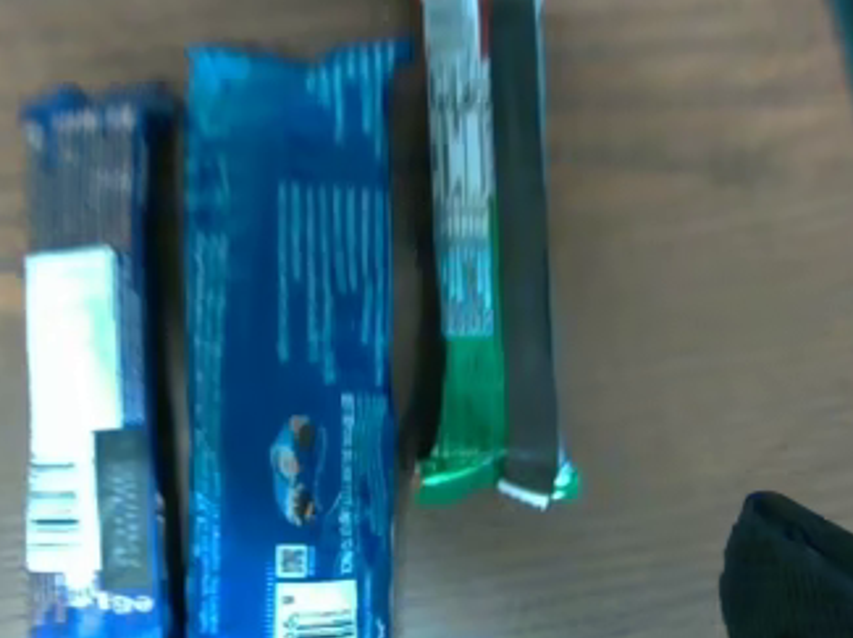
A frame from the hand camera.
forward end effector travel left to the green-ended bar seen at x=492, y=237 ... 109 millimeters.
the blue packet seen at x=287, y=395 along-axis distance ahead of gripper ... 72 millimeters.
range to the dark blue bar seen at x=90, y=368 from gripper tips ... 113 millimeters.
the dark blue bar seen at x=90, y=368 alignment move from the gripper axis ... 54 millimeters to the left, then 40 millimeters down.
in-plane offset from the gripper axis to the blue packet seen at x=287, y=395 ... 8 millimeters to the left, then 33 millimeters down.
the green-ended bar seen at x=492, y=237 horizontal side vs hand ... Right.
